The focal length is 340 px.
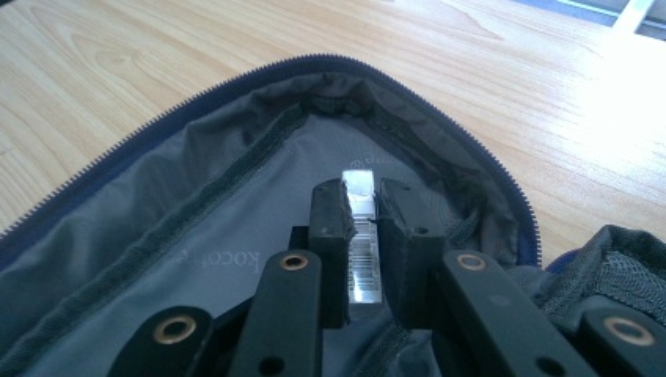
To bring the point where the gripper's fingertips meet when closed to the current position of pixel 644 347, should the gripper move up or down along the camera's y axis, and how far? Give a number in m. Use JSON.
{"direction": "down", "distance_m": 0.016}

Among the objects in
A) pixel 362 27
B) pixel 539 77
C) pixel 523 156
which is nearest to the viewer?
pixel 523 156

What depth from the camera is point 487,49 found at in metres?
0.214

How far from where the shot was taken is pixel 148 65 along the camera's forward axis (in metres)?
0.234

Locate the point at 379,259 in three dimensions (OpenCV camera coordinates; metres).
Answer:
(0.012, 0.019, 0.089)

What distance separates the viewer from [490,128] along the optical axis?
0.179m

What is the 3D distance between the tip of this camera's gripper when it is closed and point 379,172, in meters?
0.044

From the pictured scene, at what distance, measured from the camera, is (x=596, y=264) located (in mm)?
104

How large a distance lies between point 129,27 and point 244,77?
190mm

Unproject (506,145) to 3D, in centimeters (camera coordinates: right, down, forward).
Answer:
(8.8, -2.2, 17.2)

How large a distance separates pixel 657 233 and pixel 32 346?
24.2 cm

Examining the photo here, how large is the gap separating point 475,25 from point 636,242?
17.3 centimetres

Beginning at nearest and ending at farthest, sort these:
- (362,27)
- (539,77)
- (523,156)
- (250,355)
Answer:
(250,355) < (523,156) < (539,77) < (362,27)

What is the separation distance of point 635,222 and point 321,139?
0.140 meters

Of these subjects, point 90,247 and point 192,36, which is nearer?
point 90,247

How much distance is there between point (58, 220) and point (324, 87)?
0.375ft

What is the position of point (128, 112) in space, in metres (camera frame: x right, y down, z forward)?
(-0.126, -0.047, 0.209)

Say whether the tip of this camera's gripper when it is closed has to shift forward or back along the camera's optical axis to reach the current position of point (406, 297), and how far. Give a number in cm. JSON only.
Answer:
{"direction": "back", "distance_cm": 3.7}

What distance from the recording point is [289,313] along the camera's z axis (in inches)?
2.19

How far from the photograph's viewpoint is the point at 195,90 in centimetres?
21.5

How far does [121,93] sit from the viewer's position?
220 millimetres

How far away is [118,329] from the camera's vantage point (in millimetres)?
123

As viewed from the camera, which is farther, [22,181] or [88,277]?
[22,181]

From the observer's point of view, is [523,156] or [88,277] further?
[523,156]

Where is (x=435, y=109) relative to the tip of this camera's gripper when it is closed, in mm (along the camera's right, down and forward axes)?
(31, -37, 20)

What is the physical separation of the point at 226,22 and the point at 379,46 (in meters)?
0.118

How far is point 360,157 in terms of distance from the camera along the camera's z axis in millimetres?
156
